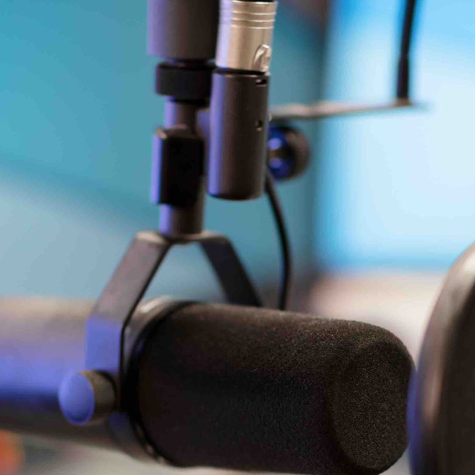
[INFO] the pop filter black ring z-depth: 51.1 cm.
